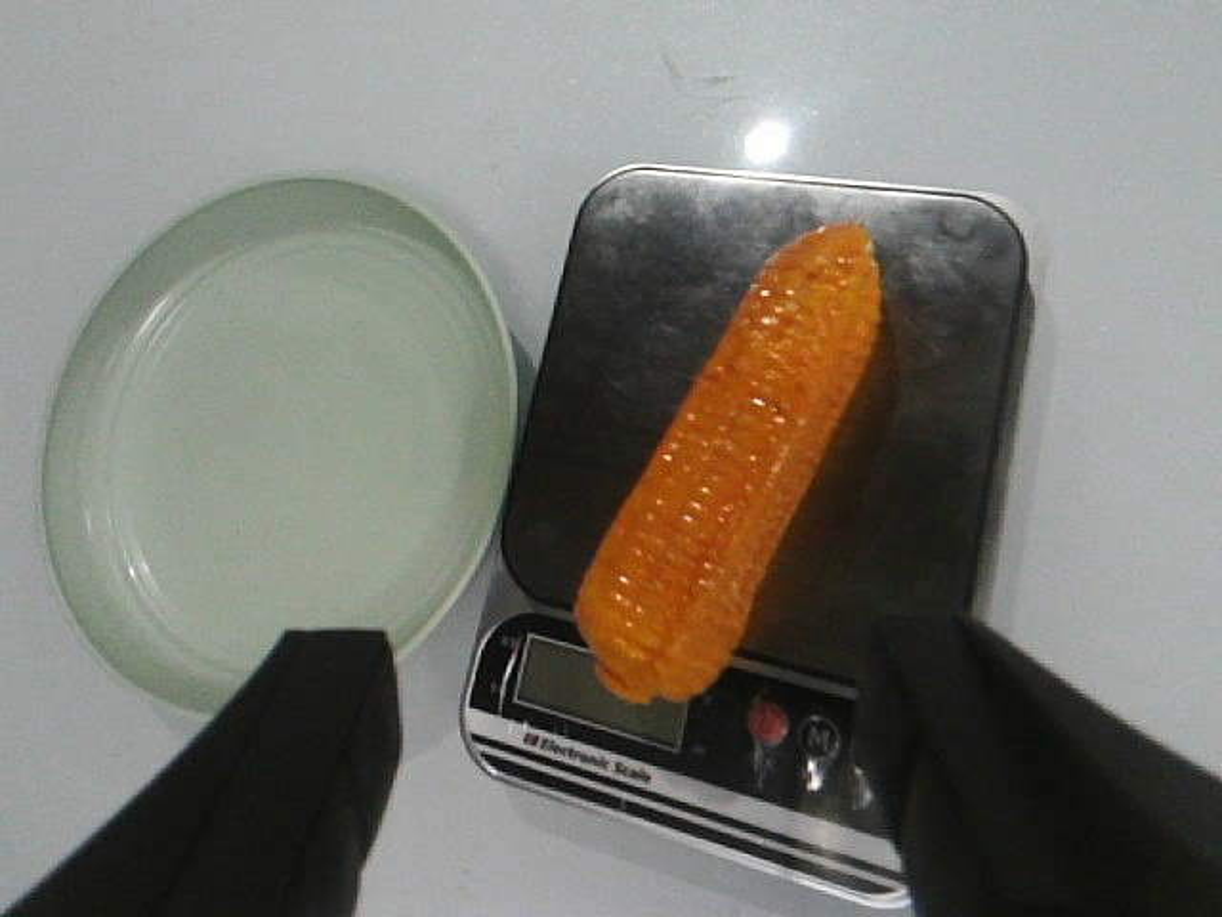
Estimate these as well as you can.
<question>From the image, estimate how long the scale at pixel (745, 772) really is. Measure in cm.</question>
<answer>Around 19.7 centimetres, longest side.</answer>
<question>Edge to edge, how wide is the scale at pixel (745, 772), in cm?</question>
<answer>Something like 13.7 centimetres.</answer>
<question>Find the depth of the corn at pixel (676, 572). Measure in cm.</question>
<answer>It's 23.3 centimetres away.</answer>
